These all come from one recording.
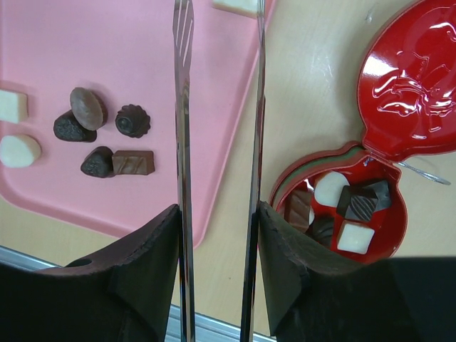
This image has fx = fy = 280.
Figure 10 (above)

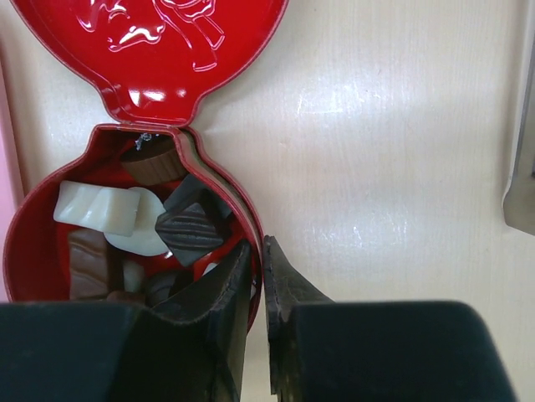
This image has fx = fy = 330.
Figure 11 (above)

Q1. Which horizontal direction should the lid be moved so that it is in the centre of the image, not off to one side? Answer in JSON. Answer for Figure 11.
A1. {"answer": "right"}

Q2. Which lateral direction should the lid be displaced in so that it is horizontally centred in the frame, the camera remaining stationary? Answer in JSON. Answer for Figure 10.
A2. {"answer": "left"}

